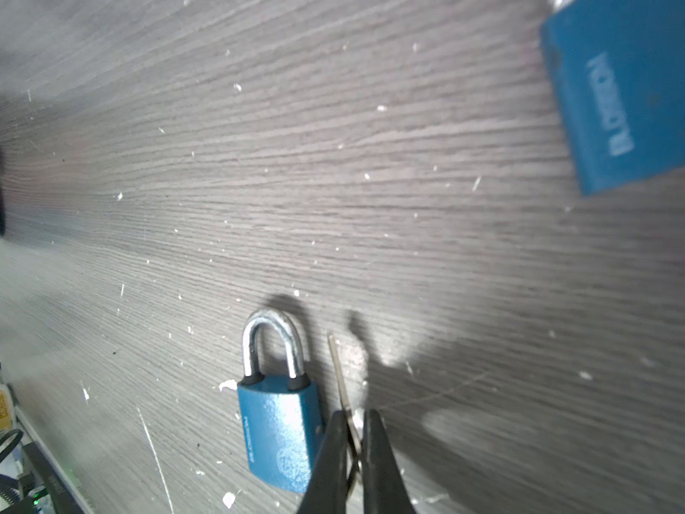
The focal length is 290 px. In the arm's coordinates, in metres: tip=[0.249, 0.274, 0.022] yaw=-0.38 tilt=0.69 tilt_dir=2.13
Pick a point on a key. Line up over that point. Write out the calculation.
Key: pixel (339, 373)
Going straight down, the gripper lands at: (366, 410)
Offset right in the image ~ -0.009 m
Offset up in the image ~ 0.012 m
Image right, in the arm's axes = (cos(yaw), sin(yaw)) = (cos(-0.38), sin(-0.38)) = (0.929, -0.371)
Image up, in the arm's axes = (-sin(yaw), cos(yaw)) = (0.371, 0.929)
Move = offset right * image right + offset up * image up = -0.009 * (0.929, -0.371) + 0.012 * (0.371, 0.929) = (-0.004, 0.014) m
Target = tip + move = (0.249, 0.274) + (-0.004, 0.014) = (0.245, 0.288) m
Distance to move = sqrt((-0.004)**2 + 0.014**2) = 0.015 m
Already lined up (within 0.02 m)? 0.015 < 0.02, so yes
